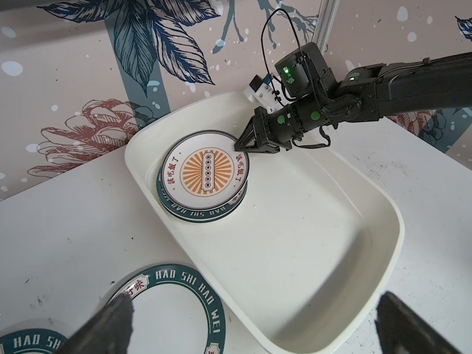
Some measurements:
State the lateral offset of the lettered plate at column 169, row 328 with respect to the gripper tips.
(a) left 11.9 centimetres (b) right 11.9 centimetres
a
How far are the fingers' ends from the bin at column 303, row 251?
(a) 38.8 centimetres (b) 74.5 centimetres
a
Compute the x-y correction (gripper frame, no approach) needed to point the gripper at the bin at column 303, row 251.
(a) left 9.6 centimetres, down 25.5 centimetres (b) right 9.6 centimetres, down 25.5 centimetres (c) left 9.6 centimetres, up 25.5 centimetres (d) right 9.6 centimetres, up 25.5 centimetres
b
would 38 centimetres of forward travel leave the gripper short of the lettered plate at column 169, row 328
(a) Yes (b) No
b
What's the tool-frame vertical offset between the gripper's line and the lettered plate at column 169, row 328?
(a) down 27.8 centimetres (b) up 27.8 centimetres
a
